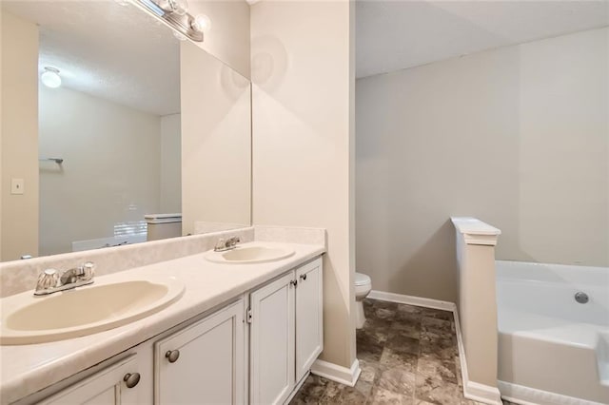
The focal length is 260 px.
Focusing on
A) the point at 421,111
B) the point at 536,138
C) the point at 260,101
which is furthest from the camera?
the point at 421,111

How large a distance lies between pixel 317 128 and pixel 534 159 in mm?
1998

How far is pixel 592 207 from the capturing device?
2094 mm

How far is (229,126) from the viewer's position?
1.83 m

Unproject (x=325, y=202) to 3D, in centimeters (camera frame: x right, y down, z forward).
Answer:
(14, 0, 165)

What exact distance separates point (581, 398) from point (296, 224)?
70.8 inches

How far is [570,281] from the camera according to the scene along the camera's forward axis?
83.4 inches

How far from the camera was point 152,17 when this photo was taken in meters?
1.29

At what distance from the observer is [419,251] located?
8.89 feet

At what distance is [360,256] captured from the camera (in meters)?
2.97

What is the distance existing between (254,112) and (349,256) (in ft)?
3.97

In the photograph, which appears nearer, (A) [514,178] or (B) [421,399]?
(B) [421,399]

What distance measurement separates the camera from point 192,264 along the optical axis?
4.06ft

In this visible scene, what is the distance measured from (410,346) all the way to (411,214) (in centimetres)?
127

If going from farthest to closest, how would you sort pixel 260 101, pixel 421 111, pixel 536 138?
pixel 421 111 > pixel 536 138 > pixel 260 101

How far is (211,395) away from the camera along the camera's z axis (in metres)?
0.87

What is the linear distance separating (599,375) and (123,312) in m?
2.27

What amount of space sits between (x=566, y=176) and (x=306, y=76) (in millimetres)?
2284

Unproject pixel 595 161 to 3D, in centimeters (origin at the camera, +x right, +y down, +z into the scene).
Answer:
(232, -33, 208)

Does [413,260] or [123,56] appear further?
[413,260]

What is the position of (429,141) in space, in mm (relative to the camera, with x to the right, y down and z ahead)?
(1274, -625, 2660)

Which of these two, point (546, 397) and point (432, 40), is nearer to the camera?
point (546, 397)

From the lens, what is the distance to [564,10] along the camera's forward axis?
190cm
